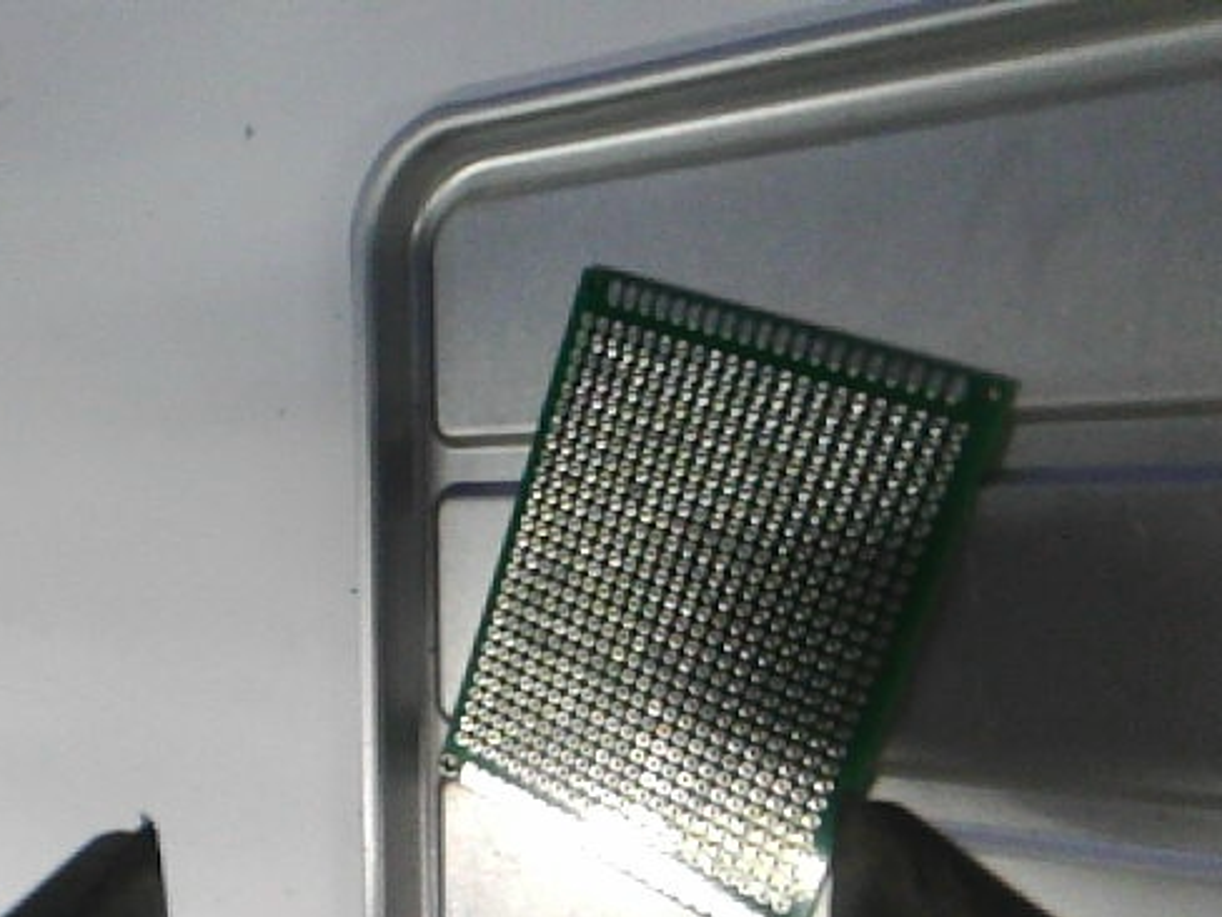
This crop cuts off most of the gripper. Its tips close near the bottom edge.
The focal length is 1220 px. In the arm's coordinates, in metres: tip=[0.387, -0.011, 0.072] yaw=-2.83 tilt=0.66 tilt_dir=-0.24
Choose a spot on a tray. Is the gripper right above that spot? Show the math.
Tray: pixel (1022, 189)
Where the gripper would land: (741, 786)
Offset right in the picture ≈ 0.037 m
Offset up in the picture ≈ 0.074 m
Picture right, in the arm's axes = (cos(yaw), sin(yaw)) = (cos(-2.83), sin(-2.83)) = (-0.952, -0.307)
Picture up, in the arm's axes = (-sin(yaw), cos(yaw)) = (0.307, -0.952)
Move = offset right × picture right + offset up × picture up = 0.037 × (-0.952, -0.307) + 0.074 × (0.307, -0.952) = (-0.013, -0.082) m
Goal = tip + move = (0.387, -0.011) + (-0.013, -0.082) = (0.374, -0.093) m
Distance to move = √((-0.013)² + (-0.082)²) = 0.083 m
Lined up (within 0.02 m)? 0.083 ≥ 0.02, so no
